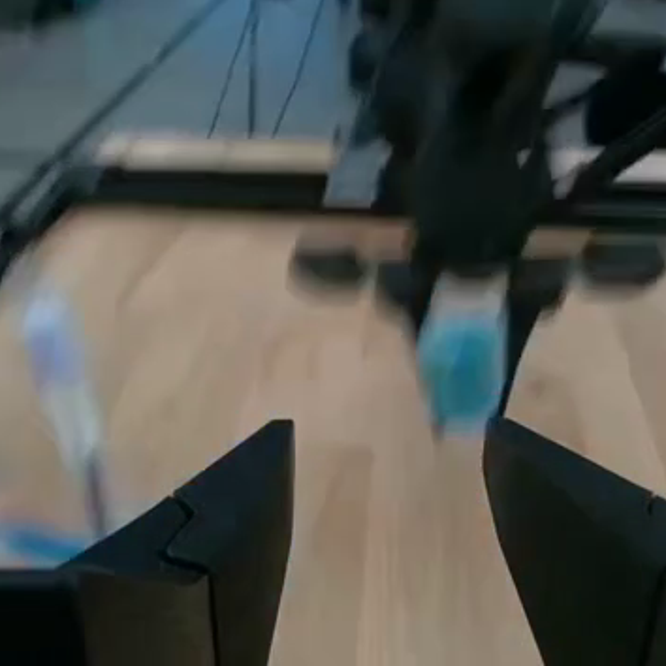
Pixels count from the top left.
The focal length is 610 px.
### Quick check: the held tube wider than 0.8in? Reply YES or NO.
YES

### What is the length of the held tube at its widest or tallest, whichever is longer?
3.0in

### I'd like the distance from the camera to the held tube.
11.1in

